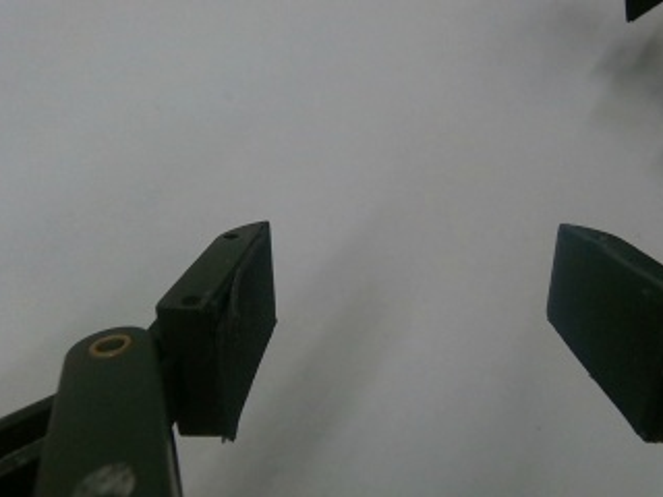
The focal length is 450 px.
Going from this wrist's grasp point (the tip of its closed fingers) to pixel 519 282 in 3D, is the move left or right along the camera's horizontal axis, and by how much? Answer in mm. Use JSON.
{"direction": "right", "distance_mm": 59}

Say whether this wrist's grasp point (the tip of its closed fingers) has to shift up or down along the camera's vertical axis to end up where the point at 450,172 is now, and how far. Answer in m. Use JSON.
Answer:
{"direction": "up", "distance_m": 0.037}

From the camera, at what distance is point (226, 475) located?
0.135 metres

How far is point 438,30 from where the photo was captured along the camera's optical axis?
0.262m

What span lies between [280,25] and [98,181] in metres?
0.128

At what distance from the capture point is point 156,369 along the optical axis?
0.218ft

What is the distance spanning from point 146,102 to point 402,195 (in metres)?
0.119

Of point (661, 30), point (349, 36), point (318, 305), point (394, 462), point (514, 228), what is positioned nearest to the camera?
point (394, 462)

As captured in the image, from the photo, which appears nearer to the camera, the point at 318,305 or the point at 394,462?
the point at 394,462

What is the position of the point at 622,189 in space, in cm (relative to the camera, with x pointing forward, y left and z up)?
(21.7, -14.8, 3.0)

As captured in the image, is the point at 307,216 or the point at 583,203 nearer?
the point at 307,216

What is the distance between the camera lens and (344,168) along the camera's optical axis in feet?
0.651

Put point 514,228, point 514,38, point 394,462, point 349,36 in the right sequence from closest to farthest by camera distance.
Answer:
point 394,462 → point 514,228 → point 349,36 → point 514,38

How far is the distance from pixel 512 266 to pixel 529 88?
0.122 metres

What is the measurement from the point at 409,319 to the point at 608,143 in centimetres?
16.2

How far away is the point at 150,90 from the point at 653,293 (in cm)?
20.6

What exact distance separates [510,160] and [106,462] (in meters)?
0.211

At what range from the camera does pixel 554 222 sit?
200 mm

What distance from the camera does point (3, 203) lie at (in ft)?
0.556

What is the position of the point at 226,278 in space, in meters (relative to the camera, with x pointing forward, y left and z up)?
(0.081, 0.018, -0.005)

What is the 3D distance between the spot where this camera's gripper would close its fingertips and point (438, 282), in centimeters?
7.1

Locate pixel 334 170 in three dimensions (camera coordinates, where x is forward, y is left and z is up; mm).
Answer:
(197, -2, 34)

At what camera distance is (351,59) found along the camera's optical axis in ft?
0.775

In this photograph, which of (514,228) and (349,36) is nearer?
(514,228)

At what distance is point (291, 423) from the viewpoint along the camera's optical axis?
0.473ft

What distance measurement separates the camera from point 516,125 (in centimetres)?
23.0

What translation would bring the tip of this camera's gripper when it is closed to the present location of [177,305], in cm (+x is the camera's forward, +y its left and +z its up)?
(-3.7, 4.3, -0.7)
